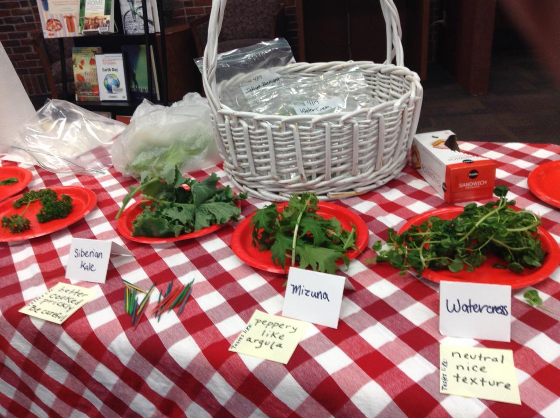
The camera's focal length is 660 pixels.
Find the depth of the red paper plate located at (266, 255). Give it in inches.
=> approx. 33.5 inches
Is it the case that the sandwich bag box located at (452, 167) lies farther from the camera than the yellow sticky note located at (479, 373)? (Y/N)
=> Y
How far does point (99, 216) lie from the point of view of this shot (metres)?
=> approx. 1.021 metres
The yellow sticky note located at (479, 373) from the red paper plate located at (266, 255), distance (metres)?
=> approx. 0.306 metres
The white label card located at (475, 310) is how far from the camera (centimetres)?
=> approx. 69.9 centimetres
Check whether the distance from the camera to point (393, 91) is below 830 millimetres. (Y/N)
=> N
